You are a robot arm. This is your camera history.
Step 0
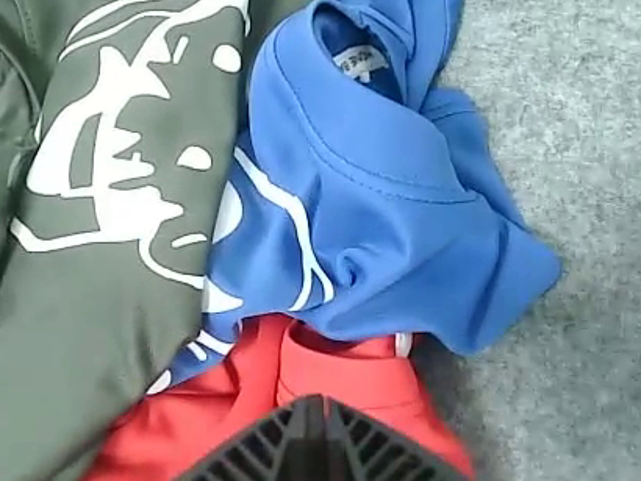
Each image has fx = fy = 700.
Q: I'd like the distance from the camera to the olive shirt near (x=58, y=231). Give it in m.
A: 0.222
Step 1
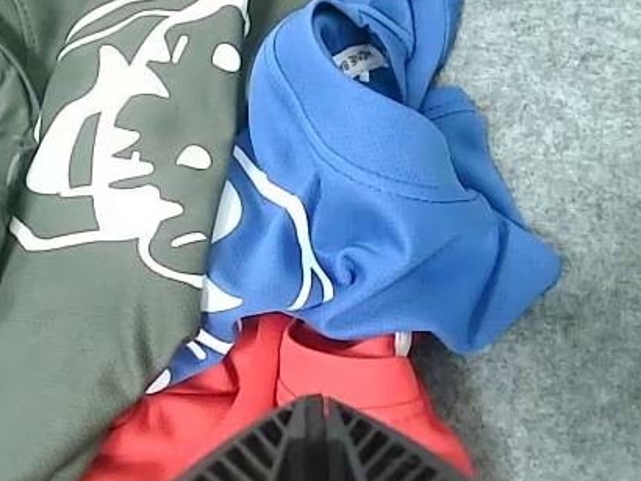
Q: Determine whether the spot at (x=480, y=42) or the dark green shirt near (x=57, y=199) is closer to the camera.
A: dark green shirt near (x=57, y=199)
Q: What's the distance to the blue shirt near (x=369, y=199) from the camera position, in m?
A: 0.202
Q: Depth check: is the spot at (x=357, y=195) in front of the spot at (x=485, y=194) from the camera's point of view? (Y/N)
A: Y
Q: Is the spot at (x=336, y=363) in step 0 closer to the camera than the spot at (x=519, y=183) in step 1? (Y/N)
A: Y
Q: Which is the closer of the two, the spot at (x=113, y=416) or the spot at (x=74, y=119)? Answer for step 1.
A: spot at (x=113, y=416)
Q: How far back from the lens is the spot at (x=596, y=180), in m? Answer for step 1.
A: 0.248
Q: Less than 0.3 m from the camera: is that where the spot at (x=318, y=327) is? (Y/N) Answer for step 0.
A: Y
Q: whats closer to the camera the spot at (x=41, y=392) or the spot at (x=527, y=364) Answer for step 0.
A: spot at (x=41, y=392)
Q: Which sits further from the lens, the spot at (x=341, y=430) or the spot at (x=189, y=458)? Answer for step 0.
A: spot at (x=189, y=458)
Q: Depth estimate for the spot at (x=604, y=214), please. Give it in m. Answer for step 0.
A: 0.243
